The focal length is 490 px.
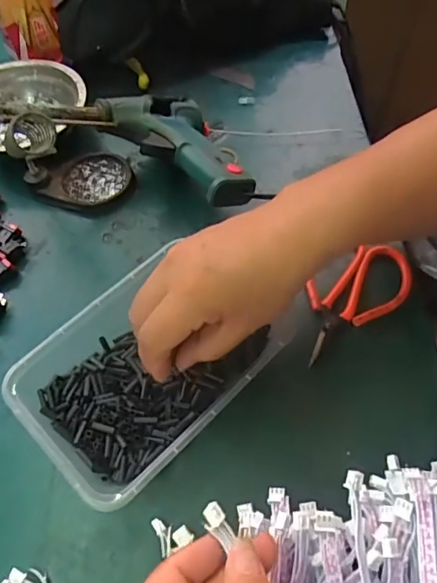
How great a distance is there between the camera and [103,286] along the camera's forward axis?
388 mm

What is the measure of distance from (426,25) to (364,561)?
0.73 meters

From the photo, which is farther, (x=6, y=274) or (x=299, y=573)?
(x=6, y=274)

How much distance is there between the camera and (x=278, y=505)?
0.28 m

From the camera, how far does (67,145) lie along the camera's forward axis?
467 millimetres

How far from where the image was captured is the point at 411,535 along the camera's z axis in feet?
0.83

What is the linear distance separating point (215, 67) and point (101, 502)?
17.23 inches

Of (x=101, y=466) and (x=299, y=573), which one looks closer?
(x=299, y=573)

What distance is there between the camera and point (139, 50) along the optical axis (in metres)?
0.49

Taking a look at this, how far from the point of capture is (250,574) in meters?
0.21

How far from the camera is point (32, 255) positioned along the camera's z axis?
405 mm

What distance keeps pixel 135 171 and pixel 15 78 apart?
16.1 cm

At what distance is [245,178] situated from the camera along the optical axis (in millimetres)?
377

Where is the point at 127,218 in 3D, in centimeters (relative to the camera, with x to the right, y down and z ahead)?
(-7.8, -6.3, 42.1)

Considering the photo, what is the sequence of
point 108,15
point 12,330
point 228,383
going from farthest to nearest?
point 108,15 → point 12,330 → point 228,383

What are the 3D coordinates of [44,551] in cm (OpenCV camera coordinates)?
(-10.1, 15.1, 28.9)

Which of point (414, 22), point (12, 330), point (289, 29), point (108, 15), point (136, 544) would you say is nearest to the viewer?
point (136, 544)

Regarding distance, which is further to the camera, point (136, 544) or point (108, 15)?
point (108, 15)

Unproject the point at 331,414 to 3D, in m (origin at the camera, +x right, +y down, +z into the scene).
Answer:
(0.077, 0.083, 0.341)

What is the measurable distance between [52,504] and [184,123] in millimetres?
304

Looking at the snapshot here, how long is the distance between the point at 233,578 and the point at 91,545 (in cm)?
11.5

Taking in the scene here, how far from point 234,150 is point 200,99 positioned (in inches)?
3.03

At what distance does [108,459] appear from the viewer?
0.981ft
